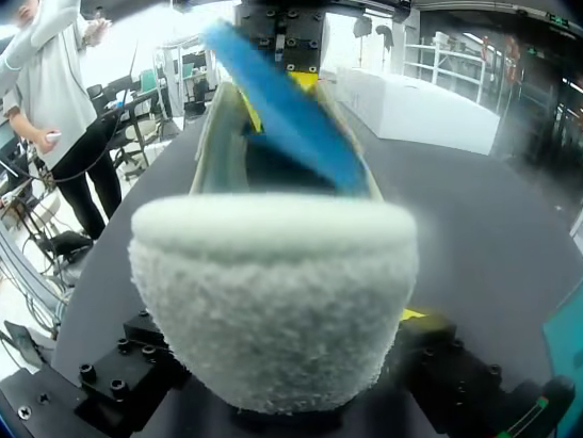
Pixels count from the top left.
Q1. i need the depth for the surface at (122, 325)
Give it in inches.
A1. 4 inches

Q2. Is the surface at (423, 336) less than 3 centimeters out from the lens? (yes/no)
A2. No

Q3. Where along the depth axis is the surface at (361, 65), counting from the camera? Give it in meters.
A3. 3.55 meters

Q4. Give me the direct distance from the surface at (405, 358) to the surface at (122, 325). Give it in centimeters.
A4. 17 centimeters

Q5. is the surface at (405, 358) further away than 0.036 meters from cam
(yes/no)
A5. Yes

